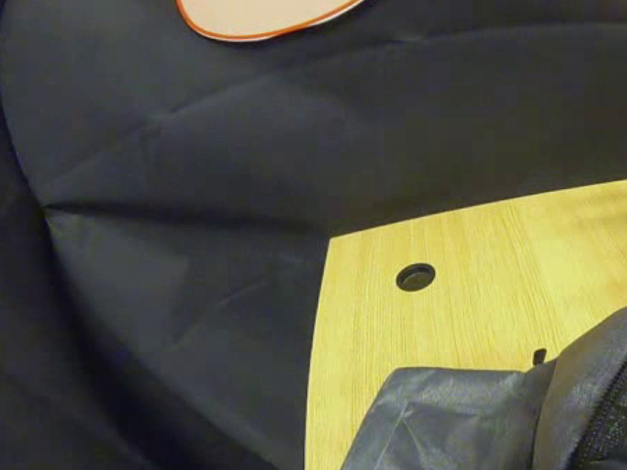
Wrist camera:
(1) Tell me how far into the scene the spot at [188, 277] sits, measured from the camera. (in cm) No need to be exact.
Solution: ~80 centimeters.
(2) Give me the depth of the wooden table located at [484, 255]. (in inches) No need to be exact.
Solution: ~23 inches.
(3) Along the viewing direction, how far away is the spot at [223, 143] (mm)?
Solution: ~632 millimeters.
